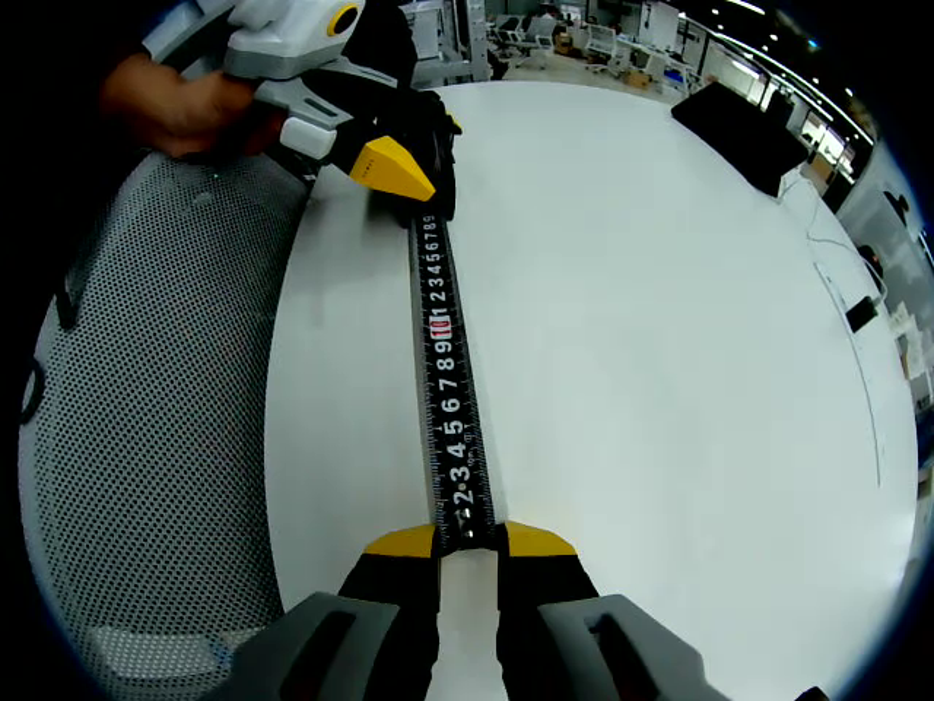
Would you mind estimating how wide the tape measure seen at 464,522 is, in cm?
2.2cm
